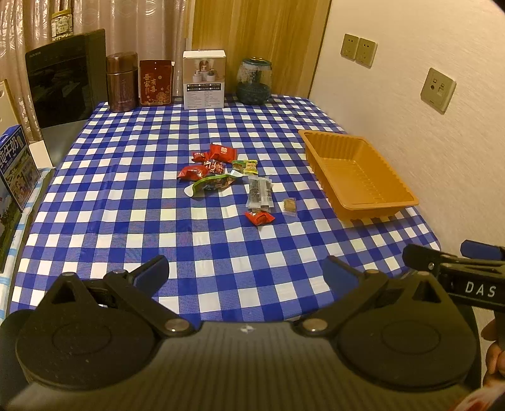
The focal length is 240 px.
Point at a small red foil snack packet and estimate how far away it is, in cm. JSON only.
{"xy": [220, 153], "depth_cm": 50.8}
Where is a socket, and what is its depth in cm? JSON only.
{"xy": [349, 45], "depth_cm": 62.0}
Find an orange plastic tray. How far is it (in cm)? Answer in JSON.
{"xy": [360, 184], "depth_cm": 52.5}
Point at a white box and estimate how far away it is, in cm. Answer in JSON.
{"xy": [204, 67], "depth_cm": 63.0}
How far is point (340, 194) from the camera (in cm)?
38.6
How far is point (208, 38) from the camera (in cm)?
67.1
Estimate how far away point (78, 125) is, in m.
0.770
